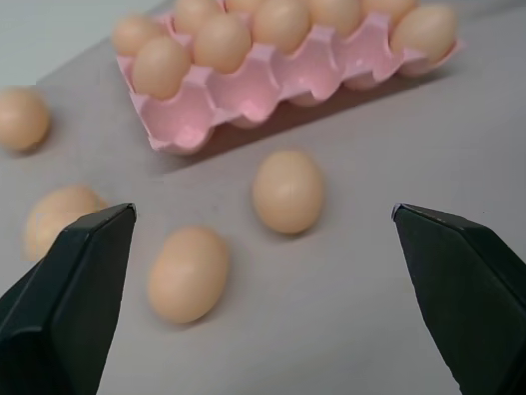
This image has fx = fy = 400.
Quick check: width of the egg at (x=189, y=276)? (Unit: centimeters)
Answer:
around 3 cm
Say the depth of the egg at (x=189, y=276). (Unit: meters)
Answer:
around 0.18 m
